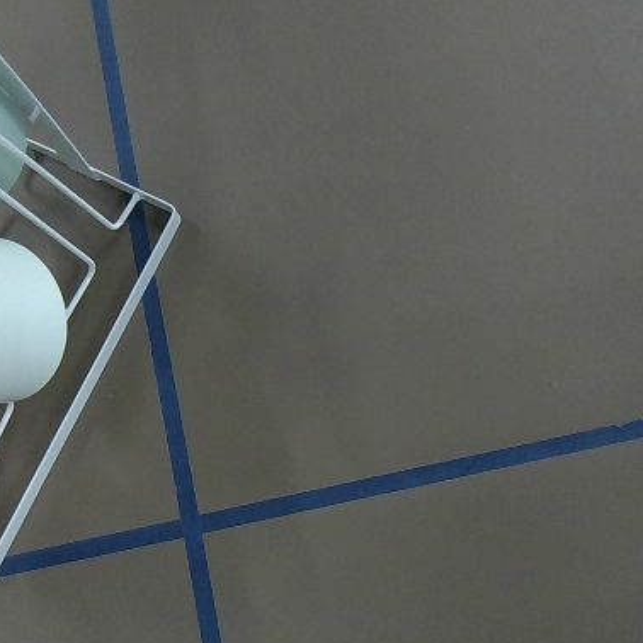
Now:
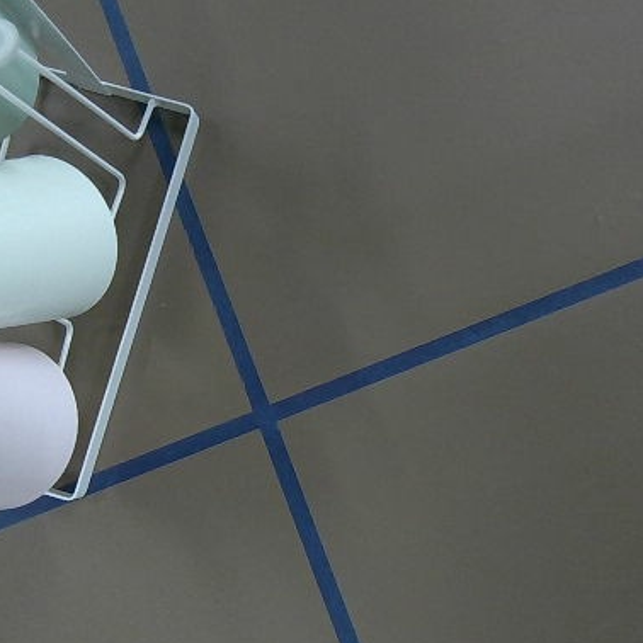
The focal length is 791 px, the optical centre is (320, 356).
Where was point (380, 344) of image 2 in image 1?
[319, 472]
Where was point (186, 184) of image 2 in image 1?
[155, 280]
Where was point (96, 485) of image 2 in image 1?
[6, 569]
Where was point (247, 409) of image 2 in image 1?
[175, 516]
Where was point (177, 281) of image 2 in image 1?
[129, 374]
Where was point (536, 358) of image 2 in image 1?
[472, 512]
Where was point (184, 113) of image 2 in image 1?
[166, 210]
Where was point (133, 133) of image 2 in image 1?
[112, 223]
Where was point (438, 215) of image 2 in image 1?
[397, 352]
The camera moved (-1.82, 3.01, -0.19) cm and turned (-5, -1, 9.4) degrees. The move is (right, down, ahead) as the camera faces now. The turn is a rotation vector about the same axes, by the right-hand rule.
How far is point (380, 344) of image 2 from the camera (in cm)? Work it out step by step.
In image 1: (319, 472)
Lens distortion: small
Corrected for the turn = (319, 472) rotated by (5, 1, -9.4) degrees = (346, 400)
Shift in y = 400 - 344 = 56 px
Pixels from centre = 400 - 356 = 44 px
Depth = (focal length * move down - pixels from centre * move ahead) / shift = (791 * 3.01 - 44 * (-0.19)) / 56 = (2380.91 - (-8.36)) / 56 = 2389.27 / 56 = 42.7 cm
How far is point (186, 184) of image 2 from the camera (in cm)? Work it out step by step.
In image 1: (155, 280)
Lens distortion: small
Corrected for the turn = (155, 280) rotated by (5, 1, -9.4) degrees = (152, 238)
Shift in y = 238 - 184 = 54 px
Pixels from centre = 238 - 356 = -118 px
Depth = (focal length * move down - pixels from centre * move ahead) / shift = (791 * 3.01 - (-118) * (-0.19)) / 54 = (2380.91 - 22.42) / 54 = 2358.49 / 54 = 43.7 cm
